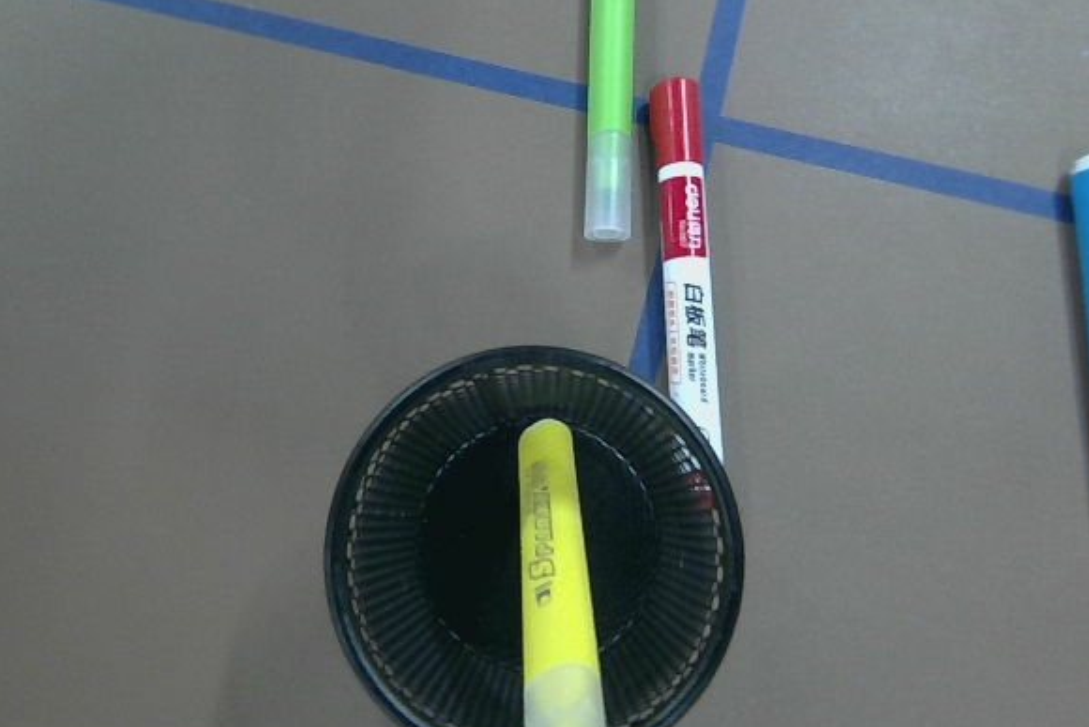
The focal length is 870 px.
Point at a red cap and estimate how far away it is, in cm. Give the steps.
Location: (674, 96)
Endpoints: (672, 77), (677, 160)
Apparent size = sqrt((677 - 672)**2 + (160 - 77)**2) = 83 px
Actual size ~ 2.9 cm
Depth = focal length * actual size / apparent size = 870 * 2.9 / 83 = 30.4 cm
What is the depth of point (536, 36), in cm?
31.8
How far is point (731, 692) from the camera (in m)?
0.269
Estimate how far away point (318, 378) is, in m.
0.295
